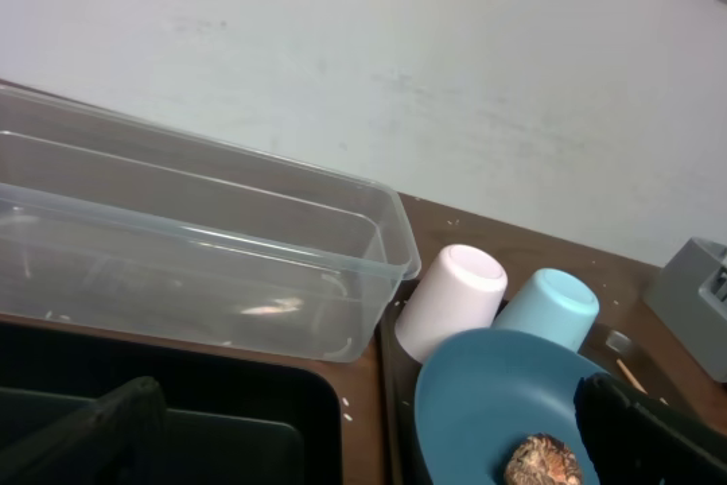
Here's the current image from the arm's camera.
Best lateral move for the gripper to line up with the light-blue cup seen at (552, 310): right.
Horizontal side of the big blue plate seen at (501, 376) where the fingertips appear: left
